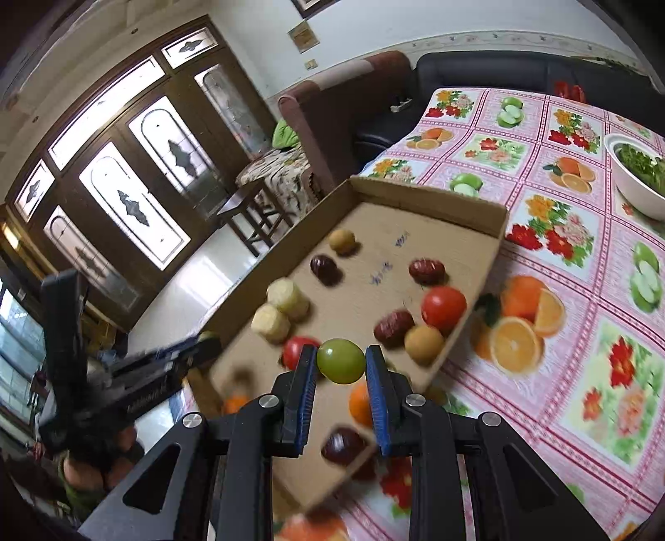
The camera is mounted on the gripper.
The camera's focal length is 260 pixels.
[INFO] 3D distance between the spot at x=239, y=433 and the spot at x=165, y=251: 126in
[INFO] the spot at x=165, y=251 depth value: 98in
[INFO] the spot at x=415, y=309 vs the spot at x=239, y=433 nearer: the spot at x=239, y=433
